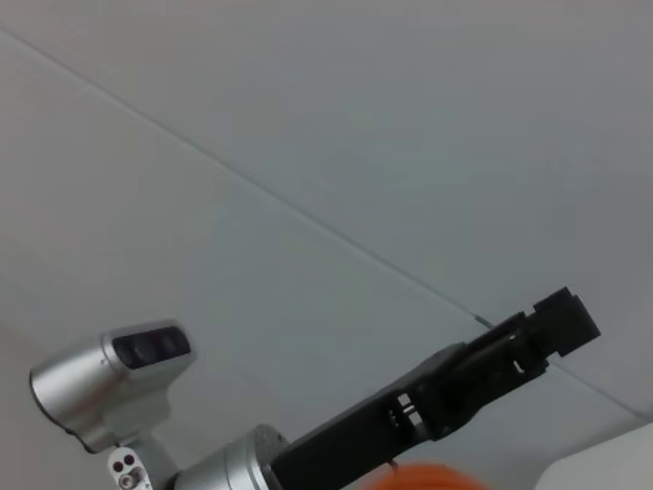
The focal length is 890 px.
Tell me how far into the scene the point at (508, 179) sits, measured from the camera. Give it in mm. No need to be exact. I'd estimate 489 millimetres.
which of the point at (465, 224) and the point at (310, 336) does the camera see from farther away I think the point at (310, 336).
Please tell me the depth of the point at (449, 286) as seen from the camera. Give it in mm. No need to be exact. The point at (449, 286) sits about 559 millimetres away.
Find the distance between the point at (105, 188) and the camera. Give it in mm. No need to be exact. About 597 millimetres from the camera.
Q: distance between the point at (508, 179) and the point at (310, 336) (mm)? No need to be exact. Estimated: 203 millimetres.
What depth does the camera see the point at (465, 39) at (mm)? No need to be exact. It's roughly 442 millimetres from the lens.
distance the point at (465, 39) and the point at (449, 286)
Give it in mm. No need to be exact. Looks like 173 millimetres.
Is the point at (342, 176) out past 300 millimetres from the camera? Yes
